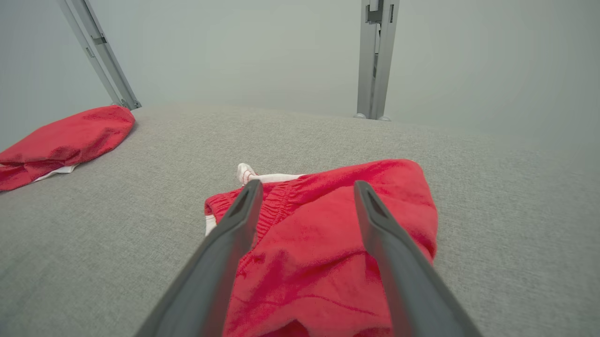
Depth comparison of pixel (105, 143) and pixel (144, 226): the farther is pixel (105, 143).
In this image, the depth of pixel (474, 22) is roughly 449mm.
The distance between the lens and pixel (227, 173) is 267mm.
A straight line from pixel (474, 22) to pixel (476, 216) would be 466mm long.
The distance from the camera to pixel (401, 49) is 527mm.
From the look of it, pixel (401, 318) is 60mm from the camera.
The range from the camera to pixel (476, 216) is 192mm.
The actual distance between pixel (227, 173) and pixel (401, 49) is close to 496mm.
